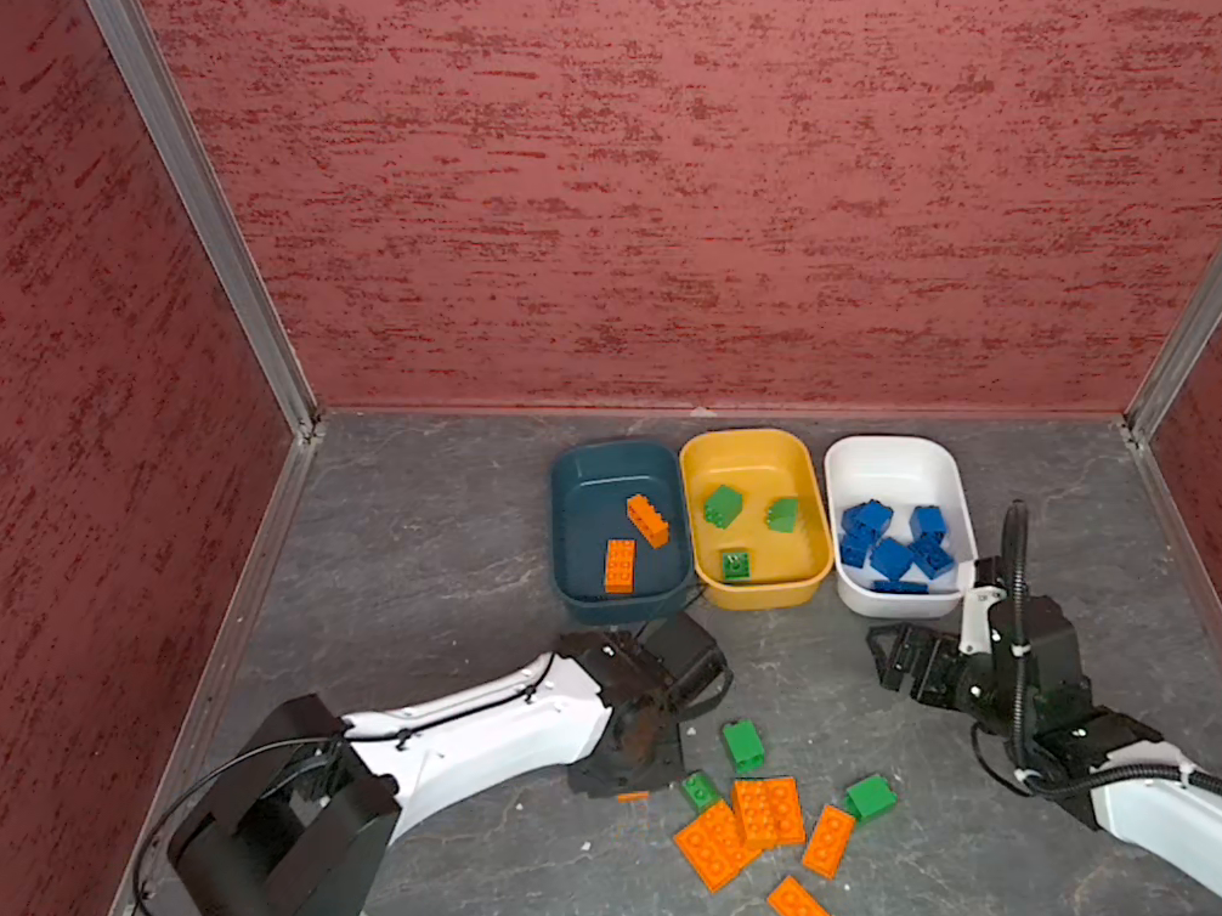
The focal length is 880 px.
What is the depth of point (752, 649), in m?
1.006
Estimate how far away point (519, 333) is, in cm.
117.2
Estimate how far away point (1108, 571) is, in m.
1.083
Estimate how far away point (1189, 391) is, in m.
1.182
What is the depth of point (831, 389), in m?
1.241
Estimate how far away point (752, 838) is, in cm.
84.3
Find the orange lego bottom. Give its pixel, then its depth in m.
(791, 899), 0.831 m
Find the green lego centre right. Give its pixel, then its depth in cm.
(746, 747), 90.5 cm
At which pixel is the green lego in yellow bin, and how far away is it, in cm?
(724, 505), 111.7 cm
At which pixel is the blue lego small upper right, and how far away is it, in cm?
(928, 522), 108.9 cm
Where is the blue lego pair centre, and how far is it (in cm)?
(861, 526), 104.9 cm
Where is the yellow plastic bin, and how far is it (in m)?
(762, 537), 1.110 m
